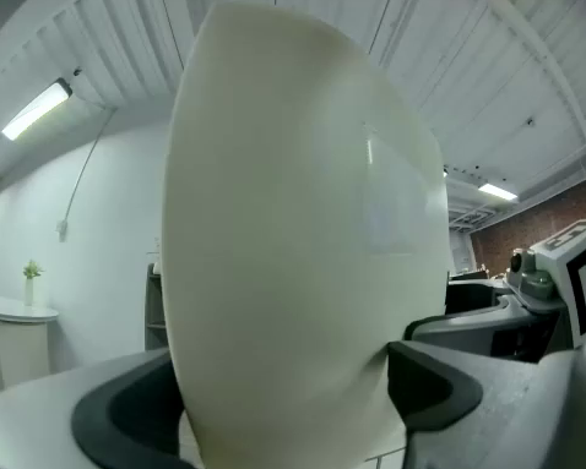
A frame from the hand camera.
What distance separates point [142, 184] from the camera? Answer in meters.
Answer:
0.997 meters.
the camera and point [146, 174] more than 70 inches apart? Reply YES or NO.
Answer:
NO.
